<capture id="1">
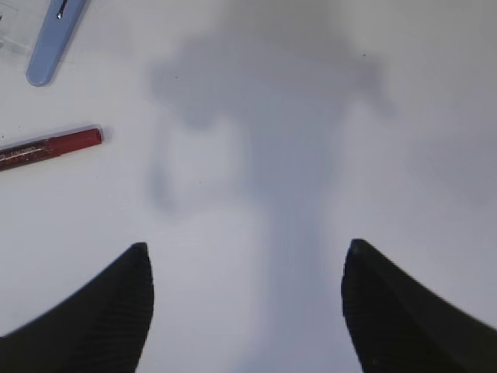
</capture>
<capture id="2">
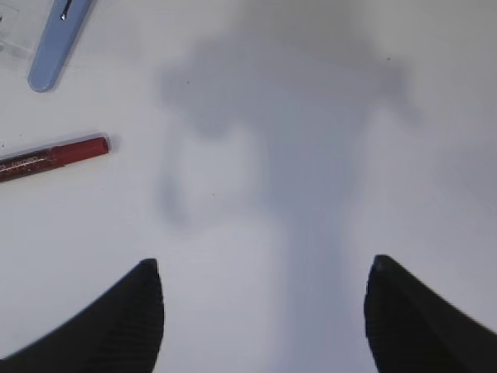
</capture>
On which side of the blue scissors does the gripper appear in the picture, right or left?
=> Right.
